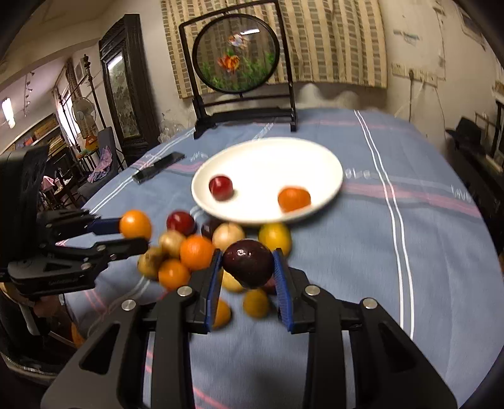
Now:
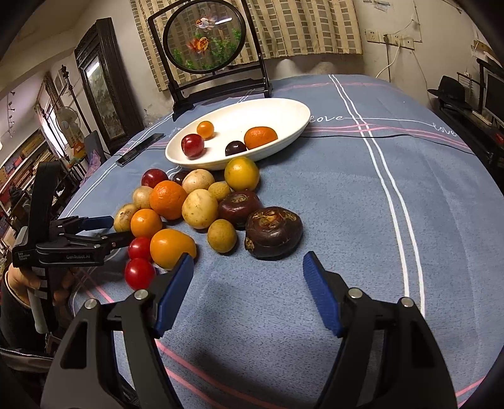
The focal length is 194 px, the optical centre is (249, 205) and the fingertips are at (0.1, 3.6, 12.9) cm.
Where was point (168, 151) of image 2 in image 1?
[195, 188]
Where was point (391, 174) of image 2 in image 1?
[406, 250]
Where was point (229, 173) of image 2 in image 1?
[264, 238]
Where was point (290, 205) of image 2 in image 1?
[318, 278]
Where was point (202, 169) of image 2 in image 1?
[234, 225]
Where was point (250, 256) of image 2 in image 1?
[280, 323]
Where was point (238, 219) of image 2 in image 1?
[271, 288]
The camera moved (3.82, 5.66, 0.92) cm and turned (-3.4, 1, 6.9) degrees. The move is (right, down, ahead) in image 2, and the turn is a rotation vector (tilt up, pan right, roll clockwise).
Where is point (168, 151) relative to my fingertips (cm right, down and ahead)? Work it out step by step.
In image 1: (195, 188)
Lens distortion: too large to triangulate
Estimated depth ~ 30.2 cm
Right of the camera ~ -13.8 cm
Down from the camera ~ -9.2 cm
From the fingertips = (right, down, depth) - fingertips = (-13.8, -9.2, 30.2) - (0.1, 3.6, 12.9) = (-13.9, -12.8, 17.3) cm
If I closed now, would that point be between the fingertips? no
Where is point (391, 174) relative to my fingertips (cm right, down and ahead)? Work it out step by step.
In image 1: (406, 250)
Lens distortion: too large to triangulate
Estimated depth ~ 17.2 cm
Right of the camera ~ 15.9 cm
Down from the camera ~ -3.4 cm
From the fingertips = (right, down, depth) - fingertips = (15.9, -3.4, 17.2) - (0.1, 3.6, 12.9) = (15.8, -7.0, 4.3) cm
If I closed now, would that point be between the fingertips? no
